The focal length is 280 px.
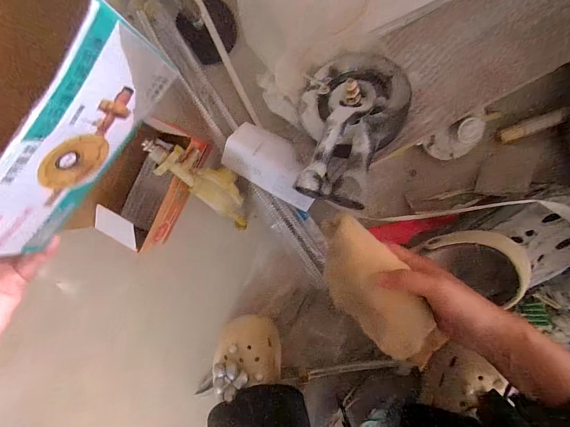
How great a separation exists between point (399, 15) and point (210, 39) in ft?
0.869

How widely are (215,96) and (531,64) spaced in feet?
1.276

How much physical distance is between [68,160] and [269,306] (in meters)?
0.352

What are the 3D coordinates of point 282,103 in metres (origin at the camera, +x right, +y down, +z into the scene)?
(-0.004, -0.149, 0.376)

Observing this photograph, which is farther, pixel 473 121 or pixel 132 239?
pixel 132 239

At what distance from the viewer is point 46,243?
0.717ft

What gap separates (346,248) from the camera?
0.897 ft

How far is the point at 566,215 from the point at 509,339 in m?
0.213

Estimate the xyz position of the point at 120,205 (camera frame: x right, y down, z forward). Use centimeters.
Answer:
(-25.3, -1.2, 43.0)

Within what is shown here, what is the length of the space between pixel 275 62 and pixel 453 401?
50.8 cm

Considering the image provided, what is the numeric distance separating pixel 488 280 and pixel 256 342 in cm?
31.1

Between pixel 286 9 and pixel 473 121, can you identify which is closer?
pixel 473 121

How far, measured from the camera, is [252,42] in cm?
37.6

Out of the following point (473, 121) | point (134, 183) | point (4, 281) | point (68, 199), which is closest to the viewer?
point (68, 199)

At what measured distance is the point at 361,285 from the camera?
27.1 centimetres

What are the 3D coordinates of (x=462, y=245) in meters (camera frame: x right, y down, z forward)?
(0.216, 0.039, 0.340)

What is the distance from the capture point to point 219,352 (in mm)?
422

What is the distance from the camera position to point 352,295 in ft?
0.924

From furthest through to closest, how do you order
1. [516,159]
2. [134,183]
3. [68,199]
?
1. [134,183]
2. [516,159]
3. [68,199]

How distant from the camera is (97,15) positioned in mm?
135

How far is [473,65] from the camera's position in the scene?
34.3cm

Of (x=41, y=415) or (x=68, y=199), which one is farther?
(x=41, y=415)

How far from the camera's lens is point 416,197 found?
0.414m
